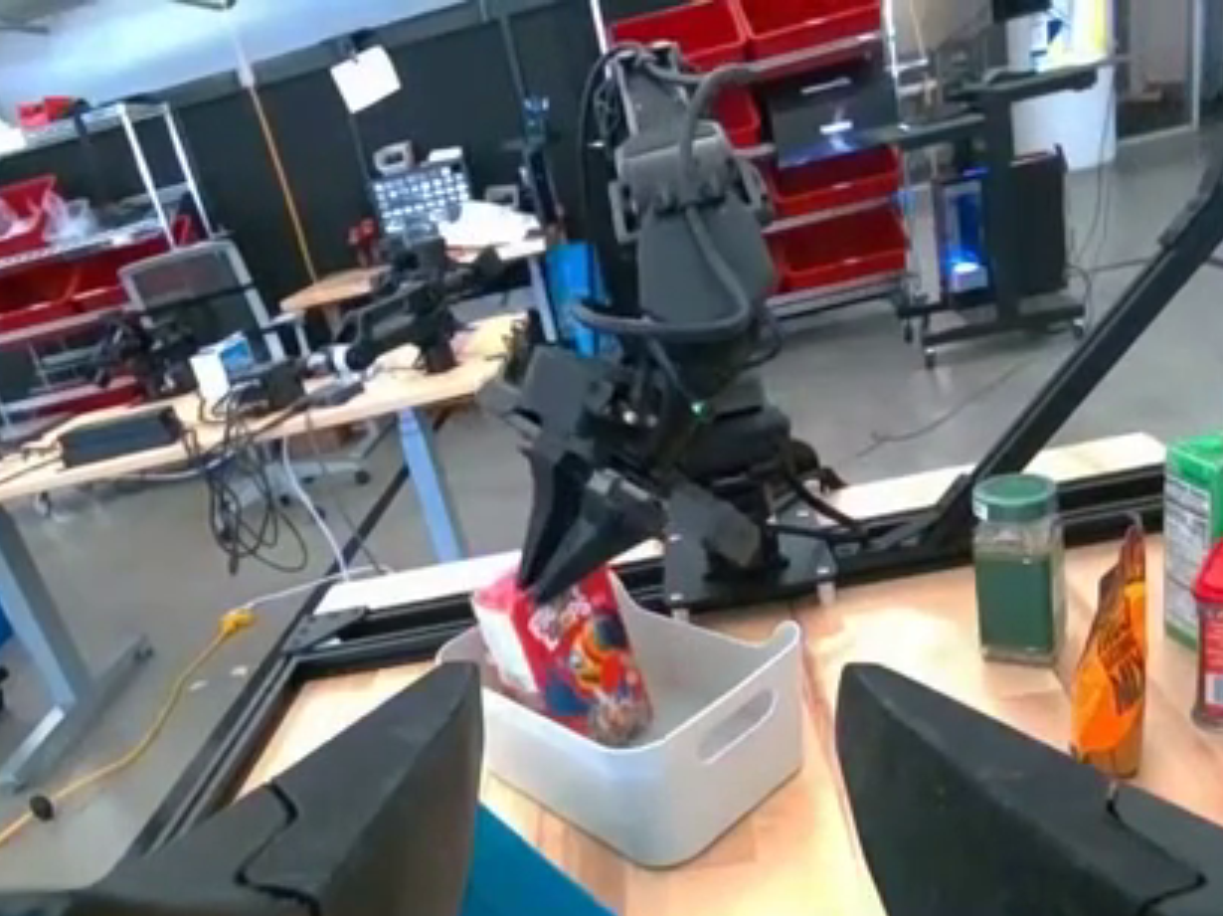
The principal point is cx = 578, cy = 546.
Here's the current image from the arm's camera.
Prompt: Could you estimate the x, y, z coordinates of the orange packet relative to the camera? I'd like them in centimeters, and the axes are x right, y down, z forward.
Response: (25.0, 5.9, 45.1)

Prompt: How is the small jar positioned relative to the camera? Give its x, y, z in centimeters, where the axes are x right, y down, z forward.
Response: (24.8, -2.8, 54.2)

